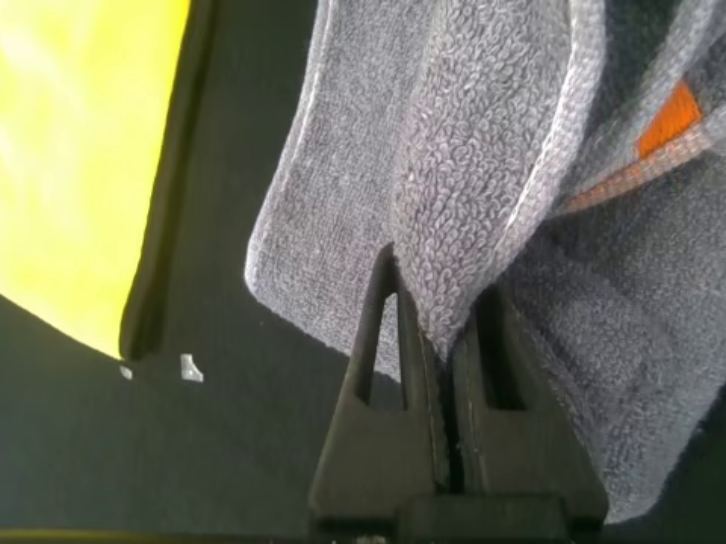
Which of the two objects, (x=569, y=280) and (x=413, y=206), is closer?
(x=413, y=206)

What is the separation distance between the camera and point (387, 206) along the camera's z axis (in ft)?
0.596

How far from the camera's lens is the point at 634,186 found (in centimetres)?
12.7

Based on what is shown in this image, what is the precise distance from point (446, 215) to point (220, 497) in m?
0.213

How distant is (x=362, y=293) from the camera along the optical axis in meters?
0.188

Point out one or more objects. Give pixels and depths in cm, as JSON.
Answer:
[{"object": "grey towel", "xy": [489, 197], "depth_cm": 10.1}]

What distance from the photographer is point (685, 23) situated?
0.367ft

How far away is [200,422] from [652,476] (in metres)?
0.203

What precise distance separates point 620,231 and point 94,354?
277mm

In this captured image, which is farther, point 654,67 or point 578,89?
point 654,67

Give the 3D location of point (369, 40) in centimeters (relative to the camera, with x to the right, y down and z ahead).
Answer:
(0.3, -8.4, 17.7)

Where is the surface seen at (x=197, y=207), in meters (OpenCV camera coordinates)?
(-0.079, -0.031, 0.241)

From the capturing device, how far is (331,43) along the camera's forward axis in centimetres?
18.3

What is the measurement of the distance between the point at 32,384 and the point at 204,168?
193 mm

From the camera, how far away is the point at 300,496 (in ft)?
0.745

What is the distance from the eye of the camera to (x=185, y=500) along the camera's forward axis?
0.261 metres

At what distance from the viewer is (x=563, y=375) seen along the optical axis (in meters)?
0.137

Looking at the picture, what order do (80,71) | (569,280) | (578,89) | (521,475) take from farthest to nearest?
(80,71) > (569,280) > (578,89) > (521,475)
